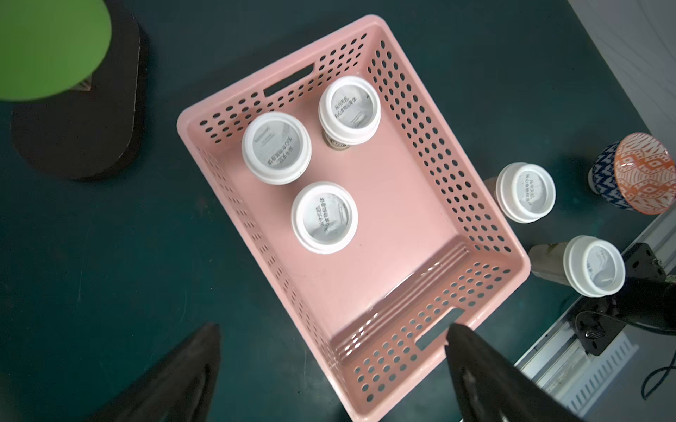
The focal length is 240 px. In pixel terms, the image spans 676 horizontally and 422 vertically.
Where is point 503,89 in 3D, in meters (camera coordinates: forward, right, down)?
(0.386, 0.276, -0.176)

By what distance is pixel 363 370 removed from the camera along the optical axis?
27.8 cm

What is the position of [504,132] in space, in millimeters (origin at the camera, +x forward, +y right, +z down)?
(378, 272, -108)

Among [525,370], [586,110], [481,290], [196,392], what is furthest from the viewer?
[586,110]

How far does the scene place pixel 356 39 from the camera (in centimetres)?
27.7

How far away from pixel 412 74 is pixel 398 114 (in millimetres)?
62

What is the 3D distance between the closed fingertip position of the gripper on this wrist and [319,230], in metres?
0.154

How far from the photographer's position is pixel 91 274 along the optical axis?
27.1 centimetres

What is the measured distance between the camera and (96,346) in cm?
26.5

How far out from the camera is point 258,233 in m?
0.273

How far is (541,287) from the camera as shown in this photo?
1.193 feet

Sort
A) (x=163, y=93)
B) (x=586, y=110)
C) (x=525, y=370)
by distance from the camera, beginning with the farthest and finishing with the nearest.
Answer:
(x=586, y=110) → (x=525, y=370) → (x=163, y=93)

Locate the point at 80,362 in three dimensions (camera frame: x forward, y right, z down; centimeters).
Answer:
(26.2, -28.1, 16.5)

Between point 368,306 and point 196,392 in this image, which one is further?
point 368,306

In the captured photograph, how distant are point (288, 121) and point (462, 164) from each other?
0.658 feet

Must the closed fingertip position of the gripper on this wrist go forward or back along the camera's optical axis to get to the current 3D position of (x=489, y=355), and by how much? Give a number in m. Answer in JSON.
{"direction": "back", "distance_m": 0.020}

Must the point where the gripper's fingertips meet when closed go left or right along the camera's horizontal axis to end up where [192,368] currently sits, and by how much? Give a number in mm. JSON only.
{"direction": "left", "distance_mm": 48}

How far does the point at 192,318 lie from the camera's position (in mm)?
283

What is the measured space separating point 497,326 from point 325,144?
352 mm

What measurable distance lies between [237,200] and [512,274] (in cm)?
32.6

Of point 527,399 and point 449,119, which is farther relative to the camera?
point 449,119

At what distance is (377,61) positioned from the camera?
30.3cm

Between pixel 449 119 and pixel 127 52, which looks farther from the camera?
pixel 449 119

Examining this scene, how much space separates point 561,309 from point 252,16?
24.16 inches

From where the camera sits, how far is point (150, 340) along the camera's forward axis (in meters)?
0.274

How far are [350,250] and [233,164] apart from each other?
0.604 feet

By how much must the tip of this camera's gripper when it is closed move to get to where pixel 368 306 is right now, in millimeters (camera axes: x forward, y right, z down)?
(220, 45, 77)
